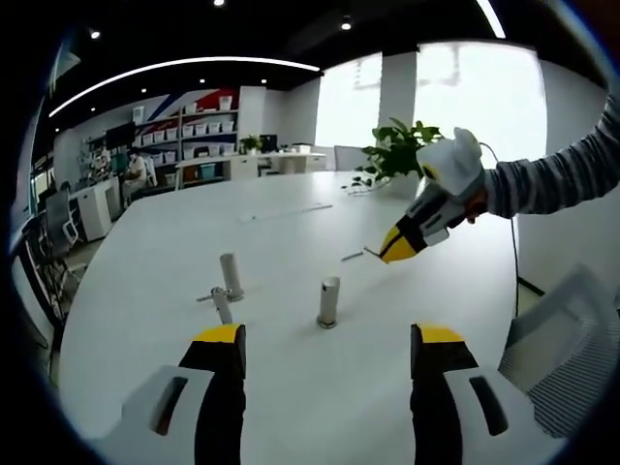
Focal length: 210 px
Which sits in front relative to the camera, pixel <238, 89> or pixel <269, 326>?
pixel <269, 326>
Is it more than 17 cm from the camera to the pins at <329, 301>? (Y/N)
Y
Which is closest to the camera between pixel <368, 120> and pixel <281, 206>?
pixel <281, 206>
